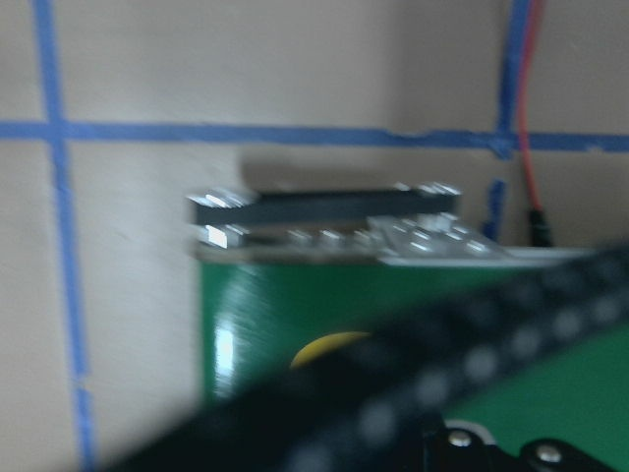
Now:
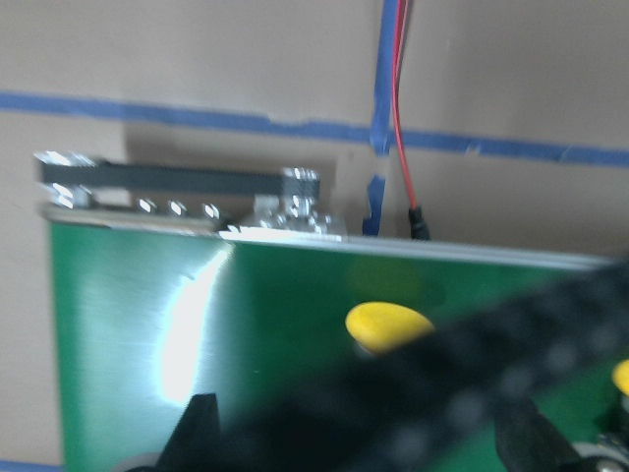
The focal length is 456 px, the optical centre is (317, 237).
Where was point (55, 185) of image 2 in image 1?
[208, 226]
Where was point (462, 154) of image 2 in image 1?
[586, 154]
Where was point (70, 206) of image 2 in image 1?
[223, 245]
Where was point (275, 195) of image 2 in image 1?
[418, 215]
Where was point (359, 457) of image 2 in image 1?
out of view
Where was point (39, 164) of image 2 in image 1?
[193, 207]
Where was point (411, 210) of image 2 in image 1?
[532, 212]
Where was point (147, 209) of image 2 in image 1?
[302, 242]
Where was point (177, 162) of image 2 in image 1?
[294, 182]
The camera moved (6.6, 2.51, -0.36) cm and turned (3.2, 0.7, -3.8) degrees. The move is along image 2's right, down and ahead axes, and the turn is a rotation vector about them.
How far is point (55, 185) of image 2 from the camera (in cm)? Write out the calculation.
In image 1: (208, 226)
Lens distortion: small
Without the rotation = (208, 226) rotated by (-3.2, -0.7, 3.8) degrees = (202, 244)
Parallax in x = 202 − 55 = 147 px
Pixels from centre = 202 − 317 = -115 px
Depth = (focal length × move right − pixels from centre × move ahead) / parallax = (456 × 6.6 − (-115) × (-0.36)) / 147 = (3009.6 − 41.4) / 147 = 2968.2 / 147 = 20.2 cm
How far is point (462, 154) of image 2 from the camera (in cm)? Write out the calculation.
In image 1: (586, 154)
Lens distortion: small
Without the rotation = (586, 154) rotated by (-3.2, -0.7, 3.8) degrees = (581, 198)
Parallax in x = 581 − 462 = 119 px
Pixels from centre = 581 − 317 = 264 px
Depth = (focal length × move right − pixels from centre × move ahead) / parallax = (456 × 6.6 − 264 × (-0.36)) / 119 = (3009.6 − (-95.04)) / 119 = 3104.64 / 119 = 26.1 cm
